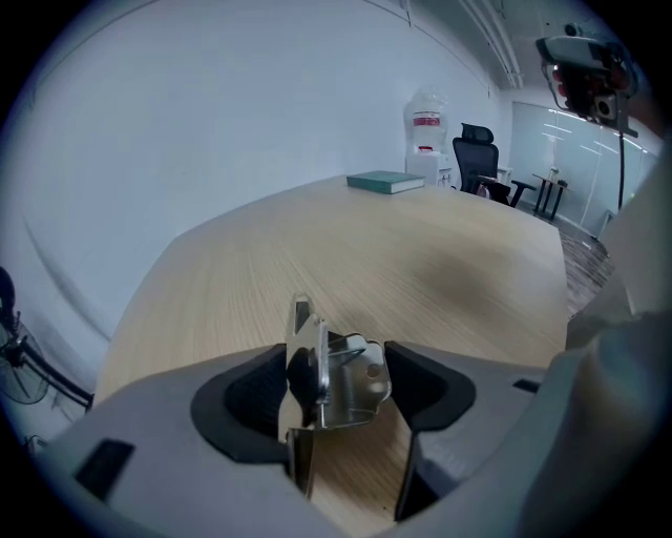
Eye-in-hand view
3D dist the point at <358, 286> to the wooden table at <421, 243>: 13cm.
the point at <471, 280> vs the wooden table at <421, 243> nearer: The point at <471, 280>.
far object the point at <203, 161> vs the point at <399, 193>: The point at <203, 161>.
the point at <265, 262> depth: 25cm.
